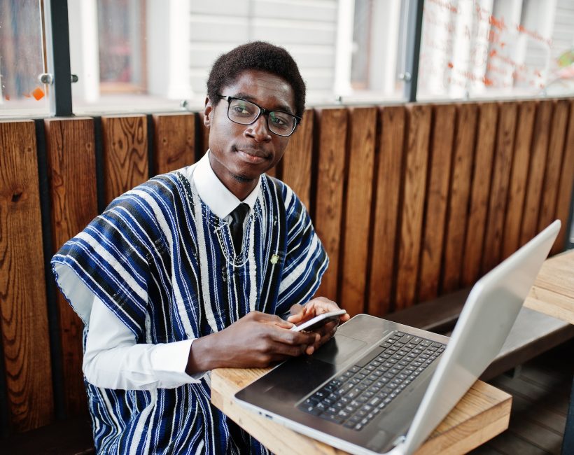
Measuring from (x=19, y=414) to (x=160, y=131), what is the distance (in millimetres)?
1066

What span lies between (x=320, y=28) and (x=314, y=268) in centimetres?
148

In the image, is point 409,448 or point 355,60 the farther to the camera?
point 355,60

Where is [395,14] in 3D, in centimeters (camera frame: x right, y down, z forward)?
(56, -111, 329)

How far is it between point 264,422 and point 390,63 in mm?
2595

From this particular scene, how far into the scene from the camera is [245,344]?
1301mm

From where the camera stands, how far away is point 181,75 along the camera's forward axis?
8.32 feet

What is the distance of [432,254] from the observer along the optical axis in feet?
11.7

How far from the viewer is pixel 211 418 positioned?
1.61m

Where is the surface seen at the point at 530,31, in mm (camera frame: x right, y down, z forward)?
(1577, -1269, 4070)

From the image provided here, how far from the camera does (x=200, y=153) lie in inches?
93.8

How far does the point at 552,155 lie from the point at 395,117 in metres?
1.67

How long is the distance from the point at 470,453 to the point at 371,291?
3.11 ft

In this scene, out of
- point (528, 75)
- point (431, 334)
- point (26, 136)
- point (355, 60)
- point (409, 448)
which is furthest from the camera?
point (528, 75)

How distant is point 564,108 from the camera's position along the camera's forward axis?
4156 millimetres

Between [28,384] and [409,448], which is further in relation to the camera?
[28,384]

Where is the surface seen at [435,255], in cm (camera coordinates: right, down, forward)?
(85, 16, 360)

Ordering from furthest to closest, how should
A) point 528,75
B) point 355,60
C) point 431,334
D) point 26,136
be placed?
point 528,75 → point 355,60 → point 26,136 → point 431,334

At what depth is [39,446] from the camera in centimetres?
200

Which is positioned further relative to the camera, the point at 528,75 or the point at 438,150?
the point at 528,75

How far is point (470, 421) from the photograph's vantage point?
1.15m

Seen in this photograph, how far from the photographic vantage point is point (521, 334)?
3.05 metres

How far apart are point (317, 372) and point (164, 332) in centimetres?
50
